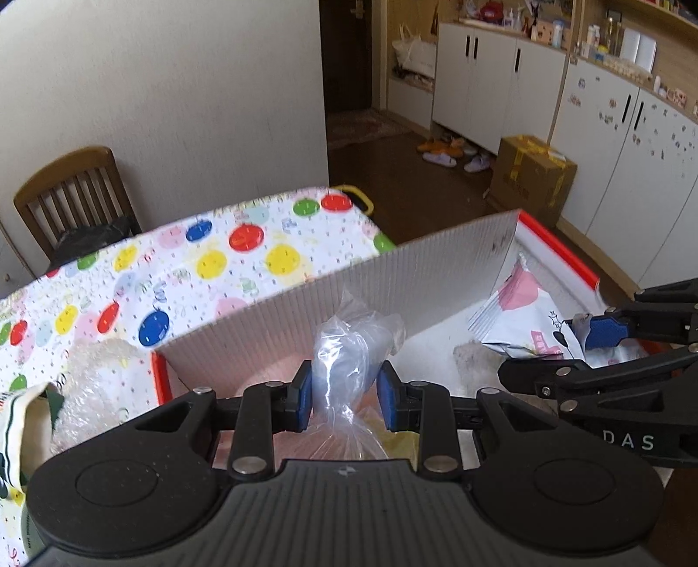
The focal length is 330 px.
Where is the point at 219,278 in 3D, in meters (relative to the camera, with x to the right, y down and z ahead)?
(-0.137, -0.013, 0.335)

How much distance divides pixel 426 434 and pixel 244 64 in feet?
3.608

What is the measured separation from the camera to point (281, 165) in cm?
113.4

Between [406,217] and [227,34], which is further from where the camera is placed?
[406,217]

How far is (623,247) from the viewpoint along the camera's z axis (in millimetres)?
1181

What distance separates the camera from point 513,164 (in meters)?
1.389

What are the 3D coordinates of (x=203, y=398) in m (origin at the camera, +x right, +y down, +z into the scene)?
(-0.044, 0.033, 0.089)

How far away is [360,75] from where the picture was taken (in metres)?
2.434

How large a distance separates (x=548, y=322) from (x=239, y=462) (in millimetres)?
151

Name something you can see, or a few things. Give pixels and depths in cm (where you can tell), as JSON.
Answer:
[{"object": "crumpled clear plastic bag", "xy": [349, 349]}, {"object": "dotted cloth", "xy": [217, 261], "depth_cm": 35.2}]

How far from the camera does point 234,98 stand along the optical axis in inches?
34.51

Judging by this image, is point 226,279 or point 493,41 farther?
point 493,41

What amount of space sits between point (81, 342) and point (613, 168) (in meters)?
1.875

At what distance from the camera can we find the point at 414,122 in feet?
7.803

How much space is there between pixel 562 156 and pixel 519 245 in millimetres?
1567

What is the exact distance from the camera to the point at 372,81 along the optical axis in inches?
98.31

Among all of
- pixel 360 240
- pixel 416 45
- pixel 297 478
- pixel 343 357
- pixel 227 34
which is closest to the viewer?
pixel 297 478

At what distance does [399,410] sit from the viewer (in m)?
0.100
